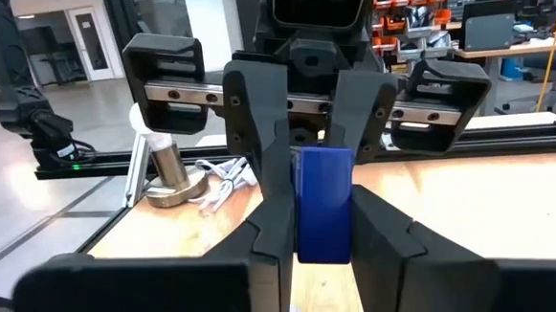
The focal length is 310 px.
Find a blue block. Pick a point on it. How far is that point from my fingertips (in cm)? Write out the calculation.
Where the fingertips would meet: at (317, 194), depth ≈ 10.9 cm
Blue block: at (322, 167), depth ≈ 9.2 cm
Forward = object depth − fingertip depth = 9.2 − 10.9 = -1.7 cm
Right of the fingertips ≈ 0.0 cm
Down from the fingertips ≈ -1.1 cm
Total distance = √(forward² + right² + down²) = √((-1.7)² + 0.0² + (-1.1)²) = 2.0 cm
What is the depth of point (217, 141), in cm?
67.2
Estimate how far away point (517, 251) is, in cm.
29.9
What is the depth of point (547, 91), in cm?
292.3
